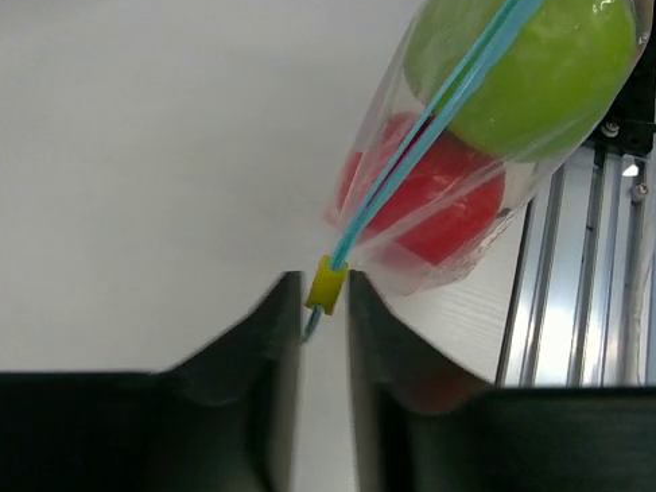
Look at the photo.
- closer to camera: the spot at pixel x=210, y=54 or the spot at pixel x=543, y=0?
[a] the spot at pixel x=543, y=0
[b] the spot at pixel x=210, y=54
- a
- Say the depth of the spot at pixel x=12, y=236.
[a] 36.1 centimetres
[b] 22.1 centimetres
- a
- What's the depth of the spot at pixel x=150, y=329 in this frame?
[a] 34.2 centimetres
[b] 15.8 centimetres
- a
